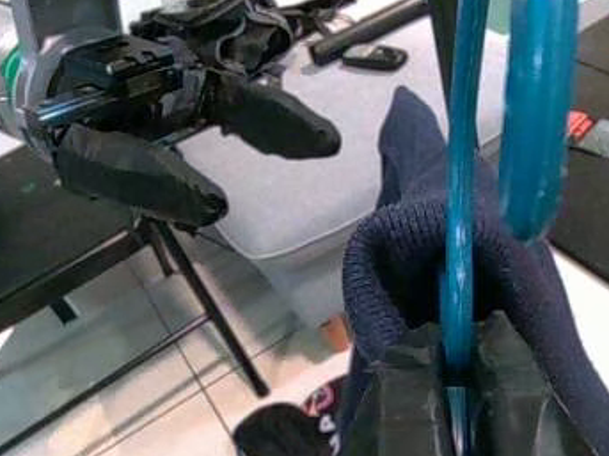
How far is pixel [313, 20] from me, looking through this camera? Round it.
Roughly 119 centimetres.
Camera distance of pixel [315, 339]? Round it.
Roughly 114 centimetres.
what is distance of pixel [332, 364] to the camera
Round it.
Roughly 110 centimetres.
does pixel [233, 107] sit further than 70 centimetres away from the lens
No.
